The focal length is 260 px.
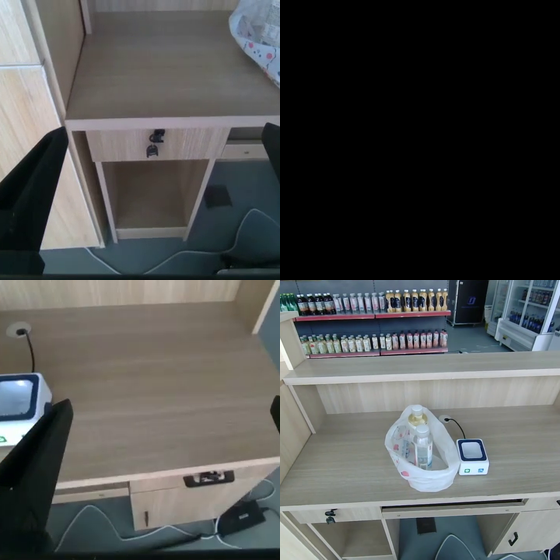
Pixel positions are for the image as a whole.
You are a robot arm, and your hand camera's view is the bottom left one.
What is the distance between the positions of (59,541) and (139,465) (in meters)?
0.805

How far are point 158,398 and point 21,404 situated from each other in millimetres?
253

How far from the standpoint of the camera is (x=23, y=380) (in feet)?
1.474

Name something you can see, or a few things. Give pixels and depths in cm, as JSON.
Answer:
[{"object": "scanner", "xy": [12, 405], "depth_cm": 42.7}]

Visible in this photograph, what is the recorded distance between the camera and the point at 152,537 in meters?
1.085

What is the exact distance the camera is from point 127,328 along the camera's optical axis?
2.071 ft

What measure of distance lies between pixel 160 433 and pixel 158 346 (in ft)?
0.773

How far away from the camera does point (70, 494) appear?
20.18 inches

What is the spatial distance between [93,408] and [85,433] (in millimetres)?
55

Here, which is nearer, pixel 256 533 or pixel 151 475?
pixel 151 475

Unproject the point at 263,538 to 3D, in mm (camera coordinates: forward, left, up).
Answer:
(1099, -551, -529)

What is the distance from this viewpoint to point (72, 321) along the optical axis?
0.637 meters

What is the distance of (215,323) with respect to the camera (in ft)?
2.137

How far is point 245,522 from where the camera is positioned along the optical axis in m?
1.133

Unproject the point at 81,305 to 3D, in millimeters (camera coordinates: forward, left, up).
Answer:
(655, 150, 297)

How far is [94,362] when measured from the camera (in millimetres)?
568

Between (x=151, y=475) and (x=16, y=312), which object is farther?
(x=16, y=312)
